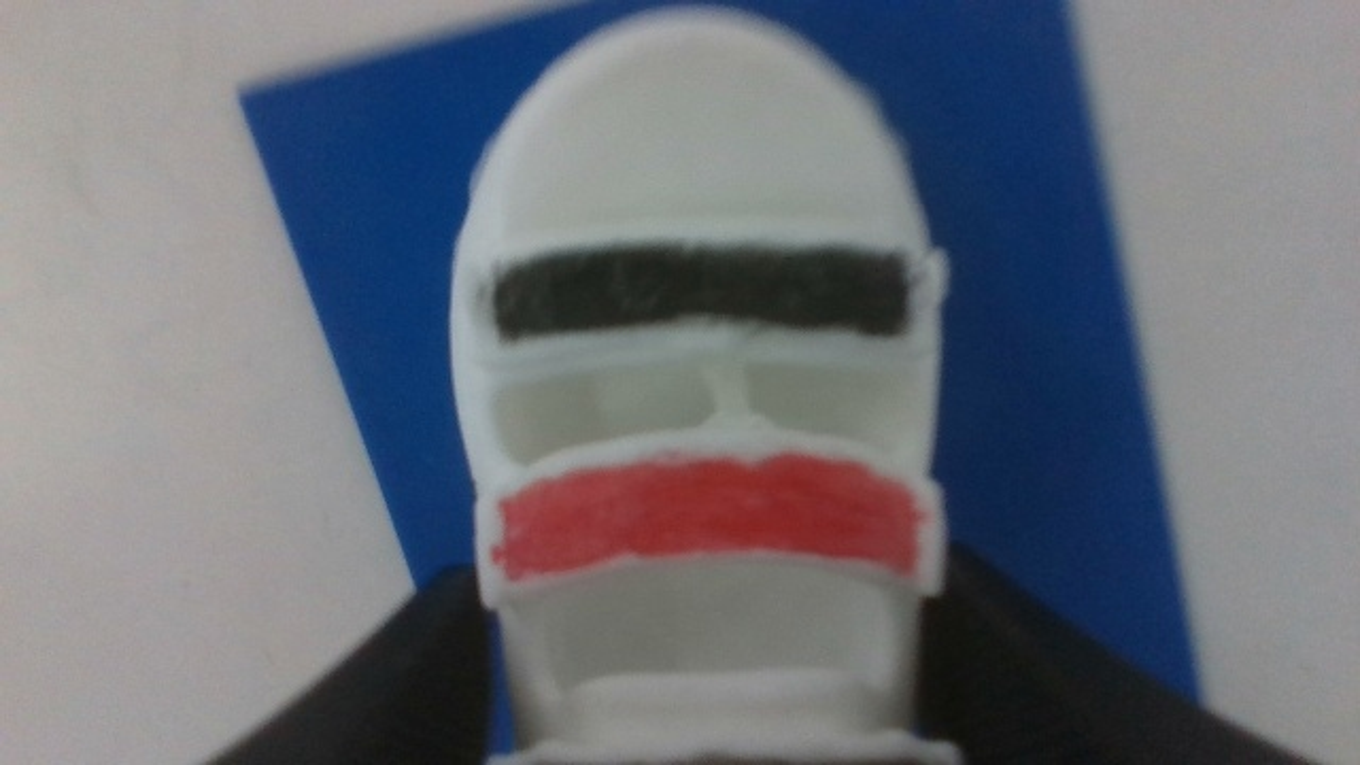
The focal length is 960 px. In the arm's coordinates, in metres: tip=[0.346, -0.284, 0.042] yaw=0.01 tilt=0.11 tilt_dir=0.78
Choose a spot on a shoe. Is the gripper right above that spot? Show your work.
Shoe: pixel (702, 364)
Spot straight below the gripper: (698, 569)
Error right in the picture ≈ -0.002 m
Error up in the picture ≈ 0.038 m
Picture right, in the arm's axes = (cos(yaw), sin(yaw)) = (cos(0.01), sin(0.01)) = (1.000, 0.010)
Picture up, in the arm's axes = (-sin(yaw), cos(yaw)) = (-0.010, 1.000)
Move = error right × picture right + error up × picture up = -0.002 × (1.000, 0.010) + 0.038 × (-0.010, 1.000) = (-0.002, 0.038) m
Goal = tip + move = (0.346, -0.284) + (-0.002, 0.038) = (0.344, -0.246) m
Distance to move = √((-0.002)² + 0.038²) = 0.038 m
Lined up (within 0.02 m)? 0.038 ≥ 0.02, so no
